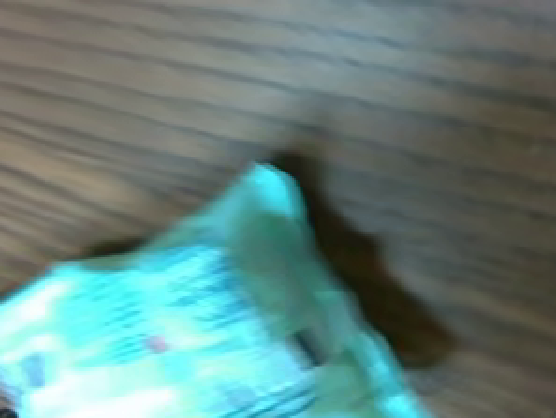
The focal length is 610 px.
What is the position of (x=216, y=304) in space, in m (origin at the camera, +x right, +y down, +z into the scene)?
(-0.015, 0.023, 0.146)

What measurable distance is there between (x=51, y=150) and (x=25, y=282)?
0.049m

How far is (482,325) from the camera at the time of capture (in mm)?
159

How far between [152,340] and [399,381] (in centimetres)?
6.5

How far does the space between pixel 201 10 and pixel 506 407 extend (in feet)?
0.437

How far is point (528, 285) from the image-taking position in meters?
0.152

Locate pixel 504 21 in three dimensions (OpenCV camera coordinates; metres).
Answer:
(0.050, -0.041, 0.134)

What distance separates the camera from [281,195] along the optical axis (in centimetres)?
14.9

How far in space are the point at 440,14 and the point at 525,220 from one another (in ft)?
0.174

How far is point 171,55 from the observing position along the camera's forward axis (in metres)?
0.158

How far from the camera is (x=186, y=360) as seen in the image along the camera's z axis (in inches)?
6.00

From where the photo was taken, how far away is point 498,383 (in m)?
0.164

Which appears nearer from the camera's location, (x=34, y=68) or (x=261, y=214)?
(x=261, y=214)

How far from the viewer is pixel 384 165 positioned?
15.3cm

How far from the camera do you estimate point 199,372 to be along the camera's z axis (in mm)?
152

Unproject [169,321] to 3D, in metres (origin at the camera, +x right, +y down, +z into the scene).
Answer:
(-0.027, 0.028, 0.151)

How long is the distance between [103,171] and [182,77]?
3.8 centimetres

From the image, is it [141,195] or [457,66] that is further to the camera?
[141,195]

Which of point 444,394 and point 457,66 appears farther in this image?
point 444,394

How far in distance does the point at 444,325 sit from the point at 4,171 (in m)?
0.137

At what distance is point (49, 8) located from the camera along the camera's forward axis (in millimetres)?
163
